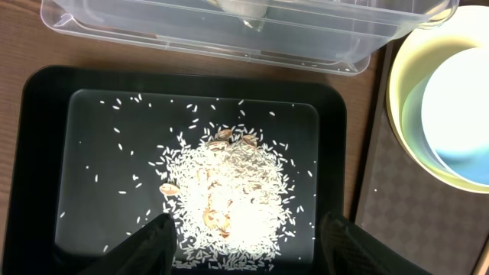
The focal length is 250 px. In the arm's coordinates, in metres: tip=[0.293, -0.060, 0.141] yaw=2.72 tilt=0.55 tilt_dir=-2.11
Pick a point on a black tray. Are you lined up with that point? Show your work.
Black tray: pixel (55, 83)
Spot straight below the gripper: (234, 186)
Offset right in the picture ≈ -0.160 m
Offset up in the picture ≈ 0.090 m
Picture right, in the arm's axes = (cos(yaw), sin(yaw)) = (cos(2.72), sin(2.72)) = (-0.912, 0.409)
Picture up, in the arm's axes = (-sin(yaw), cos(yaw)) = (-0.409, -0.912)
Move = offset right × picture right + offset up × picture up = -0.160 × (-0.912, 0.409) + 0.090 × (-0.409, -0.912) = (0.109, -0.148) m
New position = tip + move = (0.293, -0.060) + (0.109, -0.148) = (0.402, -0.208) m
Length of the move = √(0.109² + (-0.148)²) = 0.184 m
Lined up (within 0.02 m)? 0.184 ≥ 0.02, so no
